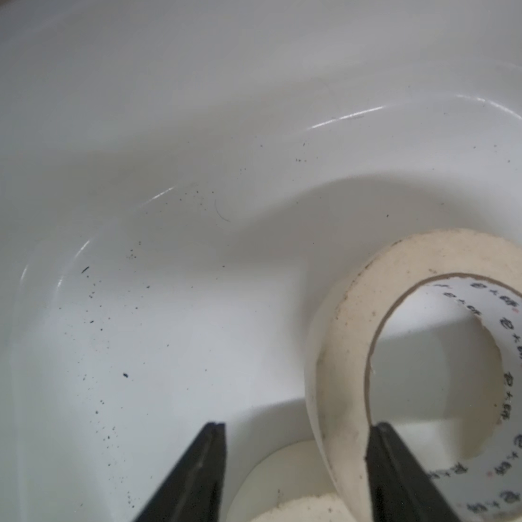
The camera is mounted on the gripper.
Along its own axes, the gripper should go toward the tilted roll at [426, 258] by 4.6 centimeters right and 3.6 centimeters up.
The axial distance from the jaws to the tilted roll at [426, 258] is 4.2 centimeters.
